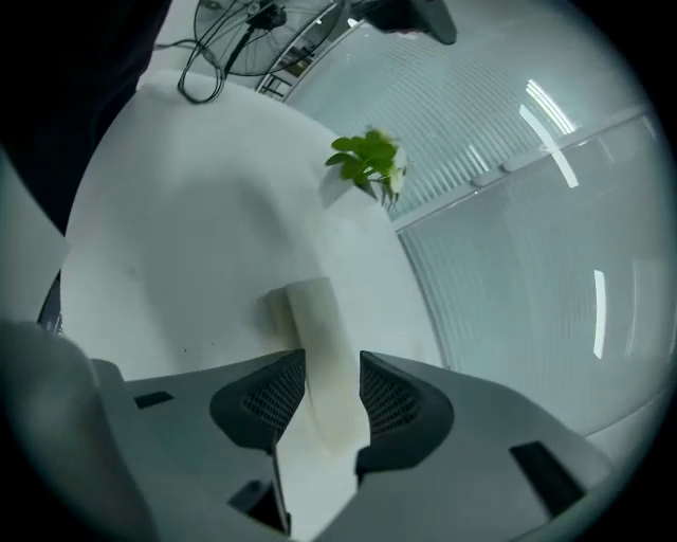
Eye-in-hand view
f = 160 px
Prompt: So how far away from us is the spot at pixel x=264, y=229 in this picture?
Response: About 16.7 centimetres

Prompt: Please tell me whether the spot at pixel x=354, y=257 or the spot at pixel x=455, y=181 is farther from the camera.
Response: The spot at pixel x=455, y=181

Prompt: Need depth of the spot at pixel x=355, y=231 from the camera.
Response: About 31.1 centimetres

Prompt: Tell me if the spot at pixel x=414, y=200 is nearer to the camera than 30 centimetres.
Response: No

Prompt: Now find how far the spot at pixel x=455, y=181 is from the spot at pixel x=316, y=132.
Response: About 42.9 centimetres

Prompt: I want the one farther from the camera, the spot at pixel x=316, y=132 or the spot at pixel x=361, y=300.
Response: The spot at pixel x=316, y=132

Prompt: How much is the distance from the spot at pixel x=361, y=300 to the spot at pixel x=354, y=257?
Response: About 7.5 centimetres

